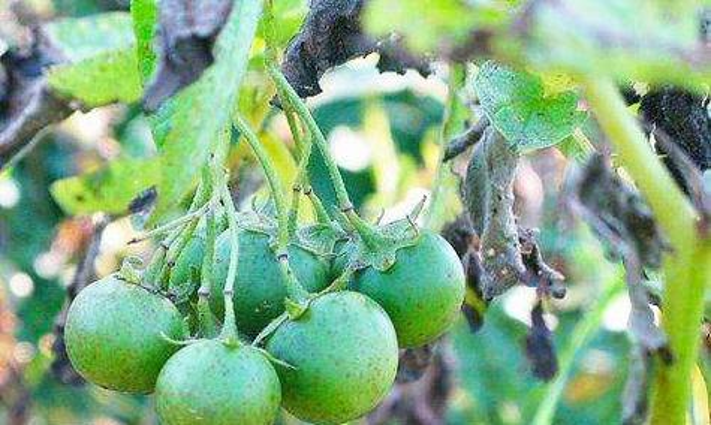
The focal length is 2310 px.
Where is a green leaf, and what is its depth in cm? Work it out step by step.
Pixel: (526, 108)
Edges: (475, 78), (571, 133)
Size in the image = √((571 − 475)² + (133 − 78)²) = 111 px
Physical size ≈ 2.1 cm
Depth = focal length × physical size ÷ size in the image = 2310 × 2.1 ÷ 111 = 43.7 cm
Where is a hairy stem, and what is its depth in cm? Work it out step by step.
Pixel: (279, 205)
Edges: (238, 115), (300, 300)
Size in the image = √((300 − 238)² + (300 − 115)²) = 195 px
Physical size ≈ 3.5 cm
Depth = focal length × physical size ÷ size in the image = 2310 × 3.5 ÷ 195 = 41.5 cm
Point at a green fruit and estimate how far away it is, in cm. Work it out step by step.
Pixel: (121, 334)
Edges: (71, 306), (165, 361)
Size in the image = √((165 − 71)² + (361 − 306)²) = 109 px
Physical size ≈ 1.9 cm
Depth = focal length × physical size ÷ size in the image = 2310 × 1.9 ÷ 109 = 40.3 cm
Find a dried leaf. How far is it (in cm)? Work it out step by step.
Pixel: (500, 223)
Edges: (484, 132), (518, 283)
Size in the image = √((518 − 484)² + (283 − 132)²) = 155 px
Physical size ≈ 3.1 cm
Depth = focal length × physical size ÷ size in the image = 2310 × 3.1 ÷ 155 = 46.2 cm
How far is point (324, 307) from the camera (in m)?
0.40
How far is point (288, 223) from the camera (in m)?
0.42
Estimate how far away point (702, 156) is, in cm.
43.7
